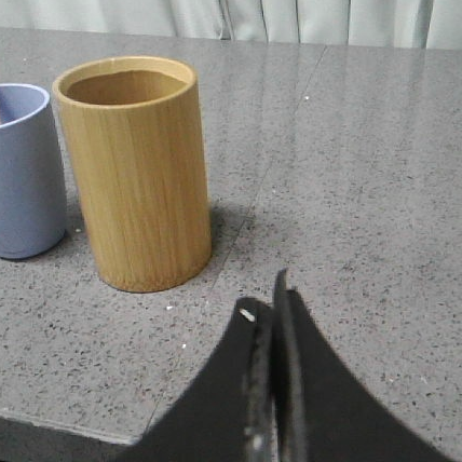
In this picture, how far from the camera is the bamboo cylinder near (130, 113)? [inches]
About 11.0 in.

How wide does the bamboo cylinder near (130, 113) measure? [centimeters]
It's about 7.6 cm across.

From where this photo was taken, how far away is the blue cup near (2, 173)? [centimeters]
It's roughly 33.1 cm from the lens.

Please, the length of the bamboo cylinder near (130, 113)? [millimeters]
Somewhere around 151 mm.

